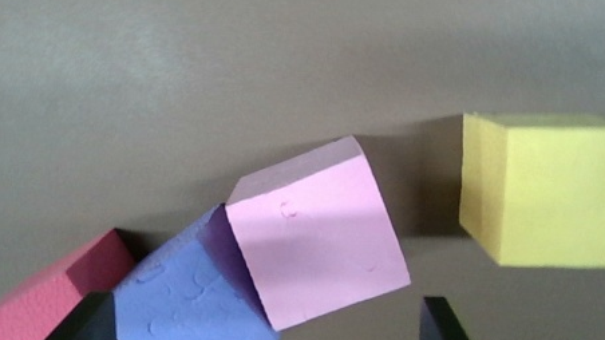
Prompt: I'm trying to figure out the layout here. Is the pink block at x=316, y=238 on the left or the right of the yellow block at x=557, y=188 in the photo?
Response: Left

Prompt: Taking the yellow block at x=557, y=188 as the starting point, is the purple block at x=192, y=323 up or down in the frame?
Response: Down

Prompt: In comparison with the purple block at x=192, y=323, is the pink block at x=316, y=238 positioned left or right in the photo?
Response: Right

Prompt: Quick one: in the image, is the pink block at x=316, y=238 down or up from the purple block at x=192, y=323?
Response: Up

